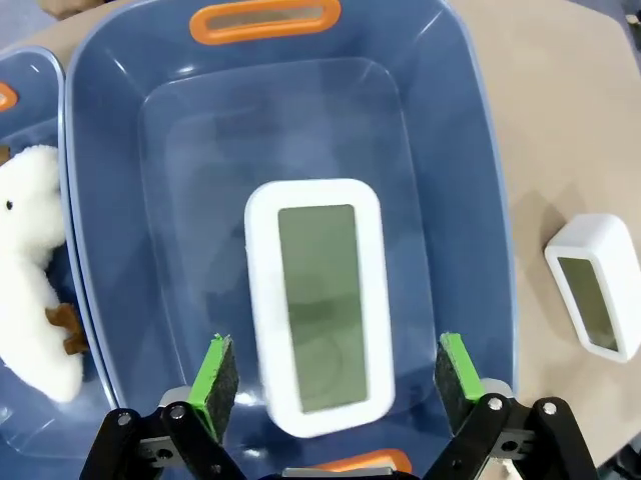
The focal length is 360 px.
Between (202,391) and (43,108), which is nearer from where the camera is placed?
(202,391)

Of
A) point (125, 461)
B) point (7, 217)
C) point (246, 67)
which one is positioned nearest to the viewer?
point (125, 461)

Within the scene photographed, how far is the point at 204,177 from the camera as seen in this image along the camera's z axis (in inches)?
8.86

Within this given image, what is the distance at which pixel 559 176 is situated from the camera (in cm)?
28.0

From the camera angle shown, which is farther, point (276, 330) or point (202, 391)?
point (276, 330)

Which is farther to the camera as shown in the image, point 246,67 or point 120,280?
point 246,67

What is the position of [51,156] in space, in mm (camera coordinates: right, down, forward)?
(-164, -54, 175)

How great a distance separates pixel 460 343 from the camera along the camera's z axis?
4.93 inches

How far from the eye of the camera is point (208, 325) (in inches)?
9.04

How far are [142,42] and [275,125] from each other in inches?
4.06

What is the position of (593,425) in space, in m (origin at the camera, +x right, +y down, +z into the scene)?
(0.334, 0.219, 0.311)

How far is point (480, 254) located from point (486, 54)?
0.196m

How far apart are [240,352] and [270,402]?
58 millimetres

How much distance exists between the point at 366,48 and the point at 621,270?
25.8 centimetres

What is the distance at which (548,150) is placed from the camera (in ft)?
0.908

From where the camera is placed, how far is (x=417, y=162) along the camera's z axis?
0.239m

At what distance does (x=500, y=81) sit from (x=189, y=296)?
0.991ft

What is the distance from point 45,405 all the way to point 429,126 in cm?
35.1

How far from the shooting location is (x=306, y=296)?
7.35 inches

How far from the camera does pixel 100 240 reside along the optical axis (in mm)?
151

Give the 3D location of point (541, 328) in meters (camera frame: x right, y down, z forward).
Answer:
(0.203, 0.076, 0.283)

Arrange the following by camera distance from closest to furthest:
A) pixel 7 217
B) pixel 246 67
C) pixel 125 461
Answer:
1. pixel 125 461
2. pixel 7 217
3. pixel 246 67

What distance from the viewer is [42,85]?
0.508ft
